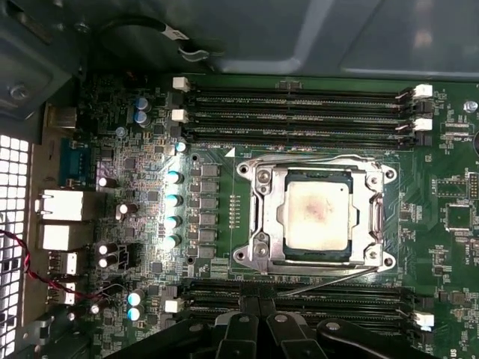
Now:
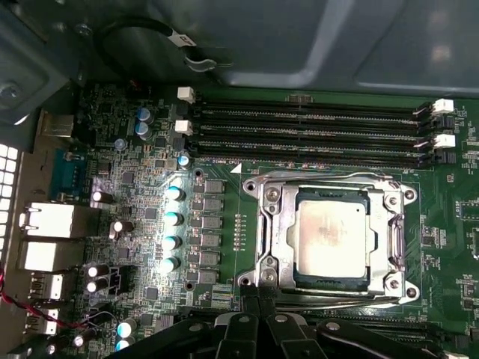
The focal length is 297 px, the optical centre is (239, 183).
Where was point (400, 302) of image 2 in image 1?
[378, 270]
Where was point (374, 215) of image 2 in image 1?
[357, 194]
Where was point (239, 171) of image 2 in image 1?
[232, 155]
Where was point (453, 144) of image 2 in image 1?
[429, 128]
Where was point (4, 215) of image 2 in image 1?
[21, 202]
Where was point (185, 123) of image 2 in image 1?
[181, 112]
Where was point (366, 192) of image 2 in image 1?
[350, 173]
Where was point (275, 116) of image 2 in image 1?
[266, 102]
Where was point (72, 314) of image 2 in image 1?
[87, 286]
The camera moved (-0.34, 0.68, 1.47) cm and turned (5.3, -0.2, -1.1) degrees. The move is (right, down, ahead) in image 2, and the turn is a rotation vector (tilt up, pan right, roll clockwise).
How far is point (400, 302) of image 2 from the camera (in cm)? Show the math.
Match in image 1: (378, 270)
Lens distortion: small
Without the rotation = (378, 270) rotated by (-5.3, 0.2, 1.1) degrees = (382, 304)
Parallax in x = 382 - 400 = -18 px
Pixels from centre = 382 - 239 = 143 px
Depth = (focal length · move right - pixels from centre · move ahead) / parallax = (297 · (-0.34) - 143 · 1.47) / (-18) = (-100.98 - 210.21) / (-18) = -311.19 / (-18) = 17.3 cm
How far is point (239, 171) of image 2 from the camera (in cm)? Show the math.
Match in image 1: (232, 155)
Lens distortion: small
Without the rotation = (232, 155) rotated by (-5.3, 0.2, 1.1) degrees = (233, 182)
Parallax in y = 182 - 171 = 11 px
Pixels from centre = 182 - 183 = -1 px
Depth = (focal length · move down - pixels from centre · move ahead) / parallax = (297 · 0.68 - (-1) · 1.47) / 11 = (201.96 - (-1.47)) / 11 = 203.43 / 11 = 18.5 cm
